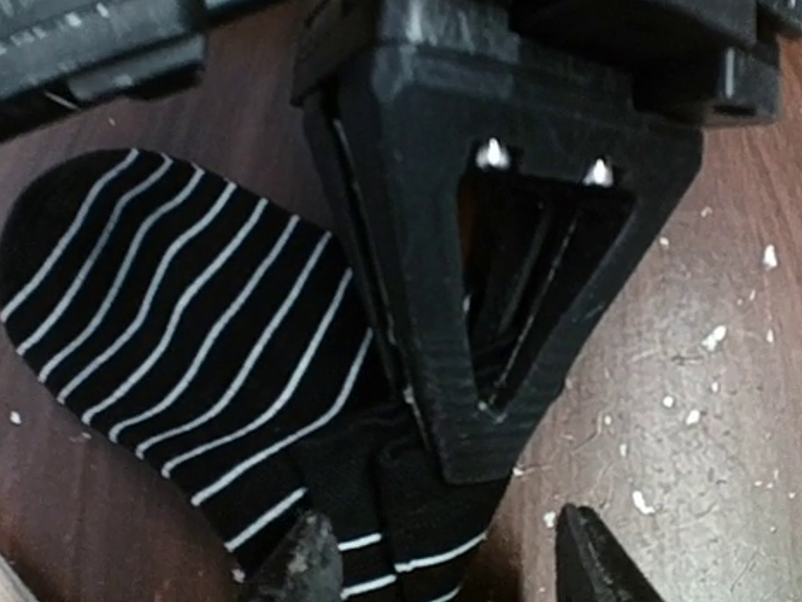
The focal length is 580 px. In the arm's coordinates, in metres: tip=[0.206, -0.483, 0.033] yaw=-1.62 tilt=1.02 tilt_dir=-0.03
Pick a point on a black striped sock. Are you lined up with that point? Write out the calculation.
Black striped sock: at (187, 314)
Spot straight below the gripper: (449, 538)
Error right in the picture ≈ -0.065 m
Error up in the picture ≈ 0.049 m
Picture right, in the arm's axes = (cos(yaw), sin(yaw)) = (cos(-1.62), sin(-1.62)) = (-0.049, -0.999)
Picture up, in the arm's axes = (-sin(yaw), cos(yaw)) = (0.999, -0.049)
Move = error right × picture right + error up × picture up = -0.065 × (-0.049, -0.999) + 0.049 × (0.999, -0.049) = (0.052, 0.063) m
Target = tip + move = (0.206, -0.483) + (0.052, 0.063) = (0.258, -0.420) m
Distance to move = √(0.052² + 0.063²) = 0.082 m
Lined up (within 0.02 m)? 0.082 ≥ 0.02, so no
